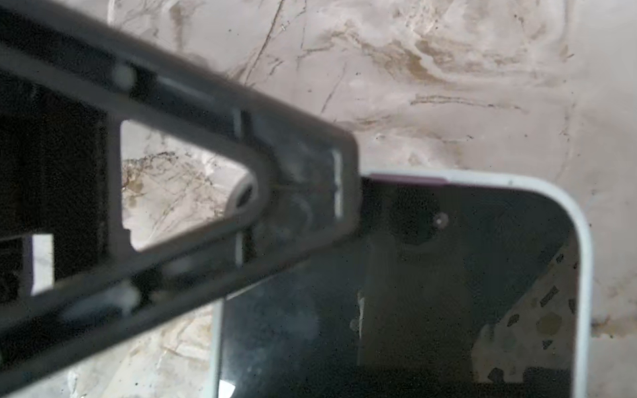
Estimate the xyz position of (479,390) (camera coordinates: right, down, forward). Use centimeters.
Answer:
(3.2, 3.5, 8.3)

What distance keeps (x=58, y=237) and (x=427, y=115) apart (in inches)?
6.25

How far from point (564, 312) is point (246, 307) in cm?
6.2

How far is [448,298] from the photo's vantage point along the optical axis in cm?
8.6

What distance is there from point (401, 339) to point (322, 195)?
0.124 feet

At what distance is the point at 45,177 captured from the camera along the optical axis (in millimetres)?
122

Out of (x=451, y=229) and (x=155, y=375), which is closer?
(x=451, y=229)

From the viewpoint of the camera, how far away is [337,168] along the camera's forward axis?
6.5 centimetres

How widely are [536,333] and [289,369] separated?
0.161ft

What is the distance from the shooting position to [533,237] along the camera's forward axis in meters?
0.081

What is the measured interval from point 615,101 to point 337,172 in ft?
0.571

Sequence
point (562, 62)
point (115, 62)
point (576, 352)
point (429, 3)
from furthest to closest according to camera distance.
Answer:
point (429, 3)
point (562, 62)
point (576, 352)
point (115, 62)

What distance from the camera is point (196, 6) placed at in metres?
0.325

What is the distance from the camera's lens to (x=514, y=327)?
82 millimetres

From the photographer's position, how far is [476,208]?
84 mm

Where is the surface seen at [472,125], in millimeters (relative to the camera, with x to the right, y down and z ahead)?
(74, -33, 206)

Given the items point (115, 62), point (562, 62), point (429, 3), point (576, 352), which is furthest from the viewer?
point (429, 3)

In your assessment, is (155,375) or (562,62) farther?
(155,375)

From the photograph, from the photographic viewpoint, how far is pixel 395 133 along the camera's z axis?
0.733 ft

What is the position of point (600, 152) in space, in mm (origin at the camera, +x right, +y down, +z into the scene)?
(120, -19, 175)

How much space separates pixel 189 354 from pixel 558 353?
194mm

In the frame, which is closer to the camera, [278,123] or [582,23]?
[278,123]

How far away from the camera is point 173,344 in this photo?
0.242 metres
